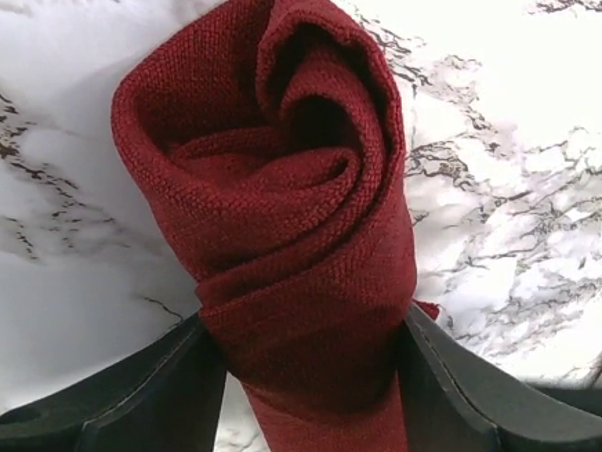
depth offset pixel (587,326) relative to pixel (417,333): 19.1 cm
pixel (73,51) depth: 10.5 cm
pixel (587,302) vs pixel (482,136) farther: pixel (587,302)
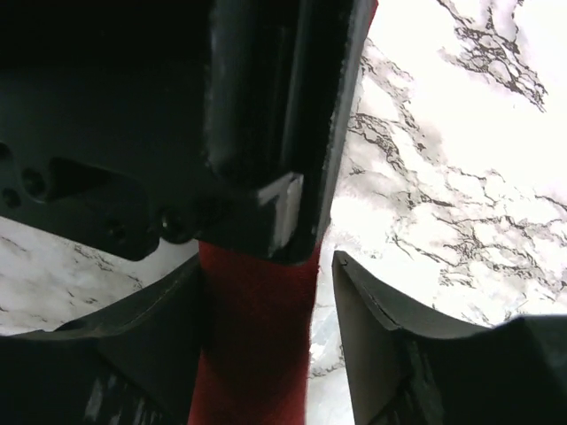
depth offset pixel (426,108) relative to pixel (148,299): 7.7 cm
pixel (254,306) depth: 12.0 cm
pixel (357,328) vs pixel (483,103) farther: pixel (483,103)
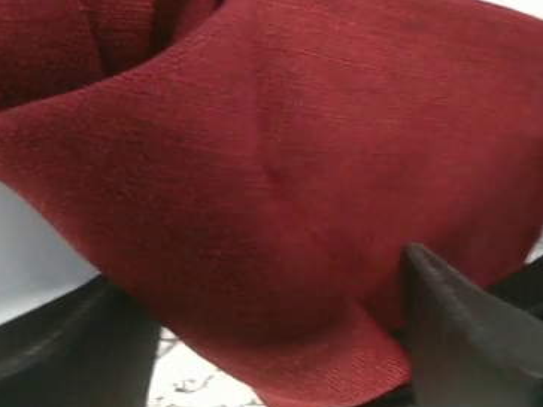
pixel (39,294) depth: 14.4 cm
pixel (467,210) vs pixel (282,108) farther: pixel (467,210)
